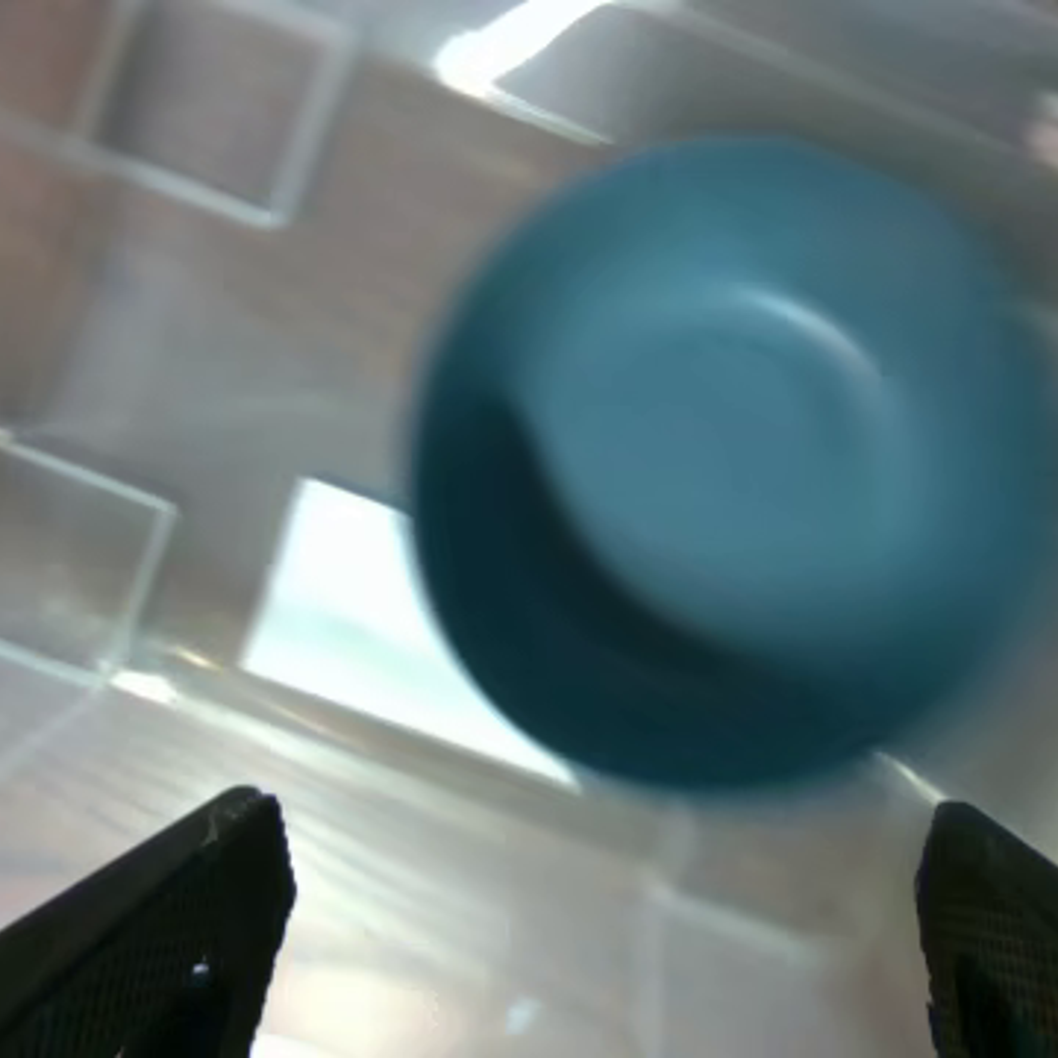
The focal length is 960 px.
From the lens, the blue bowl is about 299 millimeters away.
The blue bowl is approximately 172 millimeters in width.
